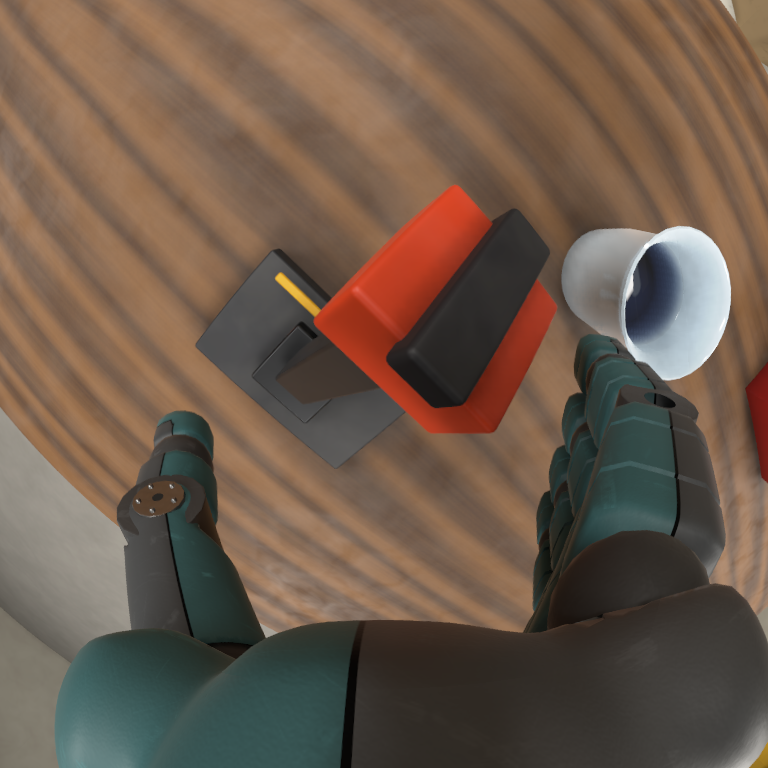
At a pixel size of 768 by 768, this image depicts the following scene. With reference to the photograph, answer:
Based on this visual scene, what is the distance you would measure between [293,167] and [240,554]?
0.357m

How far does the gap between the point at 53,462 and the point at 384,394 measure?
0.388m

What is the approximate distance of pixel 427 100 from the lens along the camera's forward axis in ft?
0.659

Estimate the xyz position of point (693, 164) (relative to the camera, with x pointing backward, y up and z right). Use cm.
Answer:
(-20.2, 17.3, 24.5)

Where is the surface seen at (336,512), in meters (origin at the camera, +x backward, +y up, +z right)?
(-0.329, -0.114, -0.042)

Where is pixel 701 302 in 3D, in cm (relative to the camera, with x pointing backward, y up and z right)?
(-17.7, 5.0, 19.3)

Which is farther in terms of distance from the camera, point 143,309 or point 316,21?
point 143,309

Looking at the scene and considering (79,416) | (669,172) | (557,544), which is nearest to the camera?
(557,544)

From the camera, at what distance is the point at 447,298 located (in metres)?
0.082

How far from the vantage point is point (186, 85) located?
0.624ft

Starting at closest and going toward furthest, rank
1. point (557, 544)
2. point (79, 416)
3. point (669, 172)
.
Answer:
point (557, 544), point (669, 172), point (79, 416)

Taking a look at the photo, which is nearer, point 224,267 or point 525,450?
point 224,267

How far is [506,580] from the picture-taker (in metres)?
0.370

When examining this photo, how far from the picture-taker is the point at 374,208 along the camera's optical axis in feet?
0.757

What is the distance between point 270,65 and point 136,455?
0.343 metres

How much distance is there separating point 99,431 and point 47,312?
0.407 feet

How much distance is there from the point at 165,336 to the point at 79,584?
2742 mm

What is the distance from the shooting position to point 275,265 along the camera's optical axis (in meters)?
0.228

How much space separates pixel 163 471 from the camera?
4.71 inches

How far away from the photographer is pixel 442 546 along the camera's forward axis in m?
0.346

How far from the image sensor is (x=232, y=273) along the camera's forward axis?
0.811ft

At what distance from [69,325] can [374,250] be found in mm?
273
